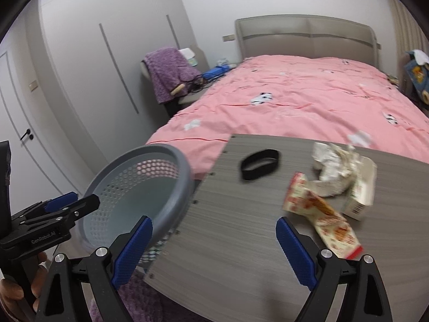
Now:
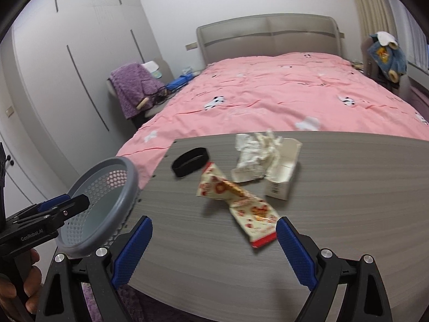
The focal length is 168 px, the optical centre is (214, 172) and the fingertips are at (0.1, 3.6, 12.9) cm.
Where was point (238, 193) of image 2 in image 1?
[327, 211]
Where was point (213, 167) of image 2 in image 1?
[303, 179]
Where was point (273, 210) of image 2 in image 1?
[352, 230]
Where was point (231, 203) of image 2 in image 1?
[315, 220]
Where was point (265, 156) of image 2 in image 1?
[347, 173]
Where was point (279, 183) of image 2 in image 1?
[364, 205]
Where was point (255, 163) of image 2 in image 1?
[337, 178]
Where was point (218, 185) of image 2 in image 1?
[308, 200]
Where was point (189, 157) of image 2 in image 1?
[257, 158]
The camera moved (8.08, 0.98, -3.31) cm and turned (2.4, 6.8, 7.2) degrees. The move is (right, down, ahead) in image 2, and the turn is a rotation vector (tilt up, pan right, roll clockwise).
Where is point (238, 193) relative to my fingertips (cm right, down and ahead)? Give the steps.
Match in image 1: (327, 211)
Lens distortion: too large to triangulate
Estimated depth ≈ 19.3 cm
Right of the camera = (x - centre x) · depth / focal length = (238 - 214) · 19.3 / 168 = 2.8 cm
Down from the camera = (y - centre y) · depth / focal length = (193 - 172) · 19.3 / 168 = 2.4 cm
From the fingertips = (right, down, depth) - fingertips = (2.8, 2.4, 19.3) - (0.1, 3.6, 12.9) = (2.7, -1.2, 6.4) cm
If I closed now, would that point be between the fingertips? no
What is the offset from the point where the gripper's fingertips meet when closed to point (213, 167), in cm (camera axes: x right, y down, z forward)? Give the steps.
Match in image 1: (303, 179)
Lens distortion: too large to triangulate
Estimated depth ≈ 21.1 cm
Right of the camera = (x - centre x) · depth / focal length = (213 - 214) · 21.1 / 168 = -0.1 cm
Down from the camera = (y - centre y) · depth / focal length = (167 - 172) · 21.1 / 168 = -0.6 cm
From the fingertips = (right, down, depth) - fingertips = (-0.1, -0.6, 21.1) - (0.1, 3.6, 12.9) = (-0.2, -4.2, 8.2) cm
If I closed now, would that point be between the fingertips? no
